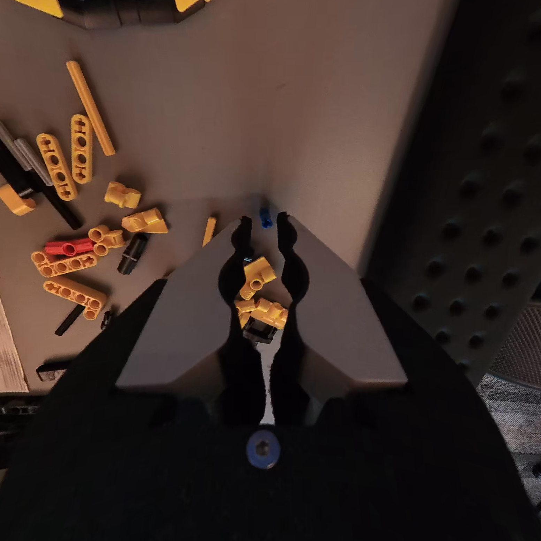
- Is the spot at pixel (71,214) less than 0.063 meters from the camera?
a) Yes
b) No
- b
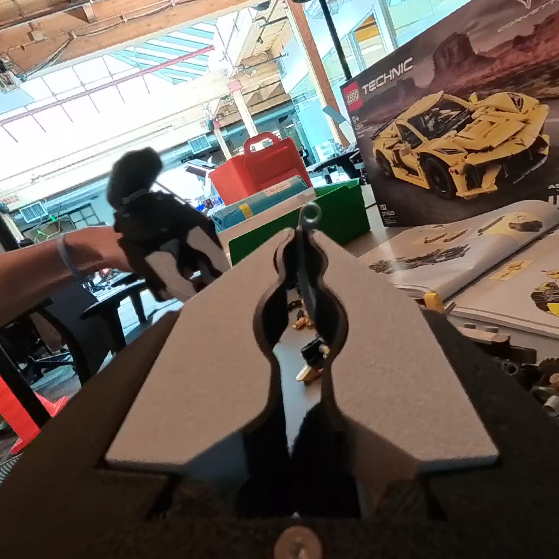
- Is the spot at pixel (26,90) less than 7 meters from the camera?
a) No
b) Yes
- b
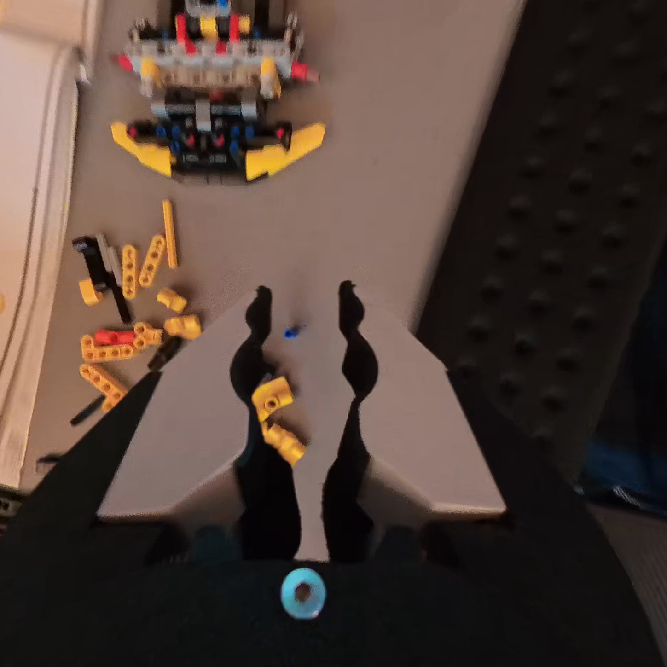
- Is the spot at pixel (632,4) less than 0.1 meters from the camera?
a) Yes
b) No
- b
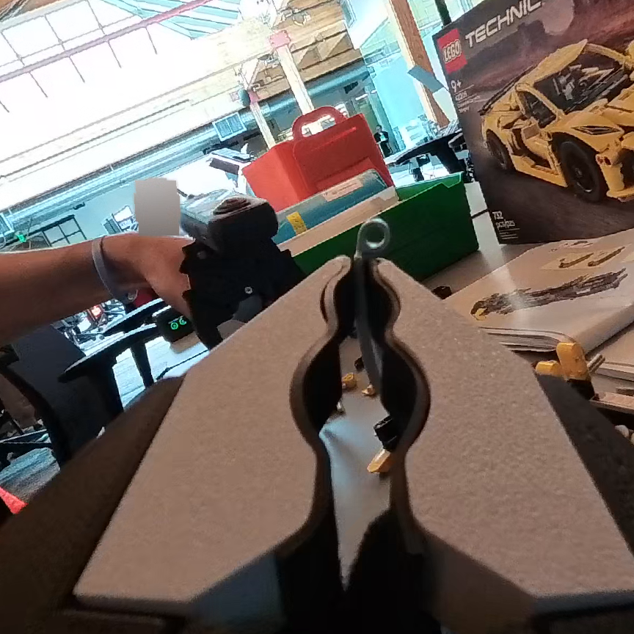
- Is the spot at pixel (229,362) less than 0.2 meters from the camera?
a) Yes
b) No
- a
